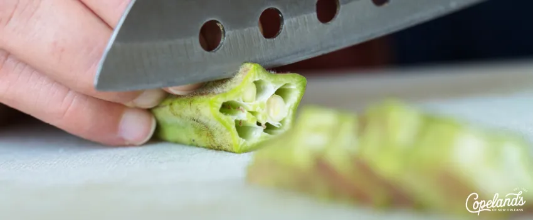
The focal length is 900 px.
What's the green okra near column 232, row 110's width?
The green okra near column 232, row 110: about 18 mm.

